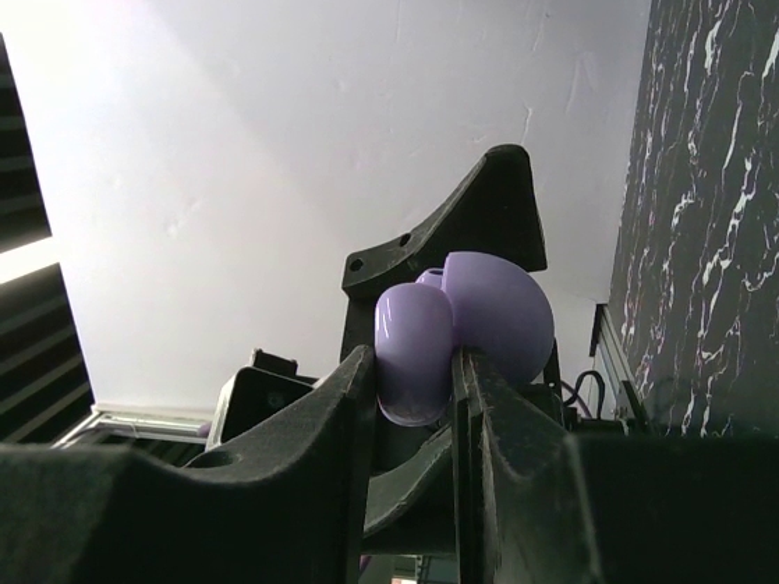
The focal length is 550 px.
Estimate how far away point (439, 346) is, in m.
0.132
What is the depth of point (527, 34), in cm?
72.7
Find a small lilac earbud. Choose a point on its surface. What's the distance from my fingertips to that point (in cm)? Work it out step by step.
Where the fingertips would meet: pixel (417, 354), depth ≈ 14.9 cm
Small lilac earbud: pixel (413, 314), depth ≈ 13.2 cm
Ahead = object depth - fingertip depth = 13.2 - 14.9 = -1.7 cm
Right of the fingertips ≈ 0.0 cm
Down from the fingertips ≈ -1.1 cm
Distance = √(ahead² + right² + down²) = √((-1.7)² + 0.0² + (-1.1)²) = 2.0 cm
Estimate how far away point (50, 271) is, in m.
2.174
